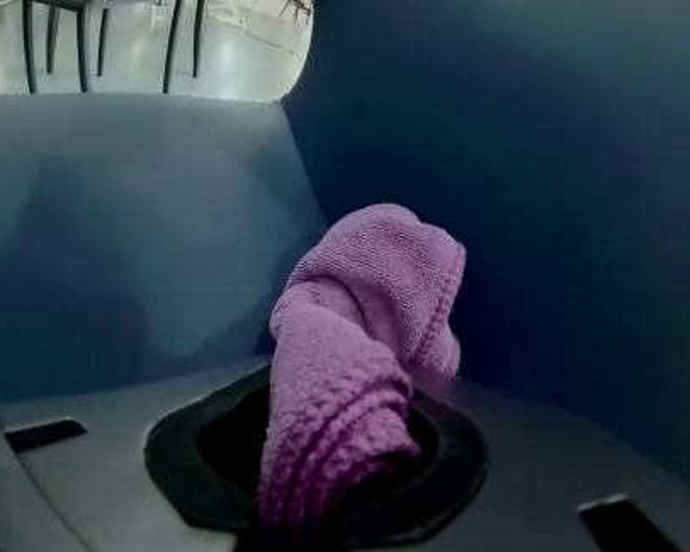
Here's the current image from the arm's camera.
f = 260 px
Along the camera's viewing axis, pixel [248, 51] is 113.7 cm out.
Pixel [196, 167] appears at a camera distance of 13.4 cm.
Of pixel [286, 250] and pixel [201, 323], the camera is closer to pixel [201, 323].
The camera sees pixel [311, 187] at a depth of 17.1 cm.
Judging by eye, pixel [128, 153] is 11.4 cm from the camera.
